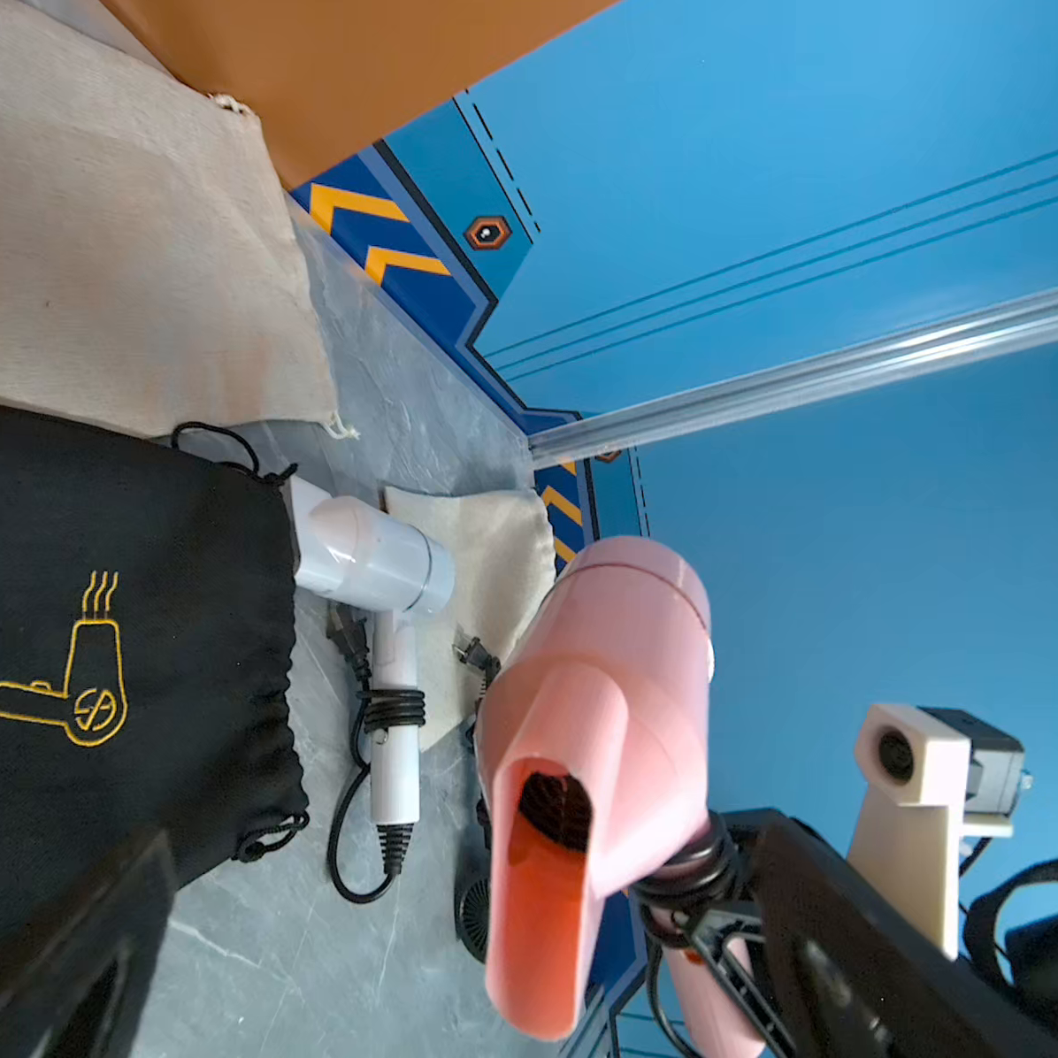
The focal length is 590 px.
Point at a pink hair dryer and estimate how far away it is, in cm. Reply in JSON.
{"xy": [594, 713], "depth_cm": 14.1}
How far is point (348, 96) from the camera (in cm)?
44.0
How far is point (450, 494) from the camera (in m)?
0.645
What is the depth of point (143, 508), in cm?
29.3
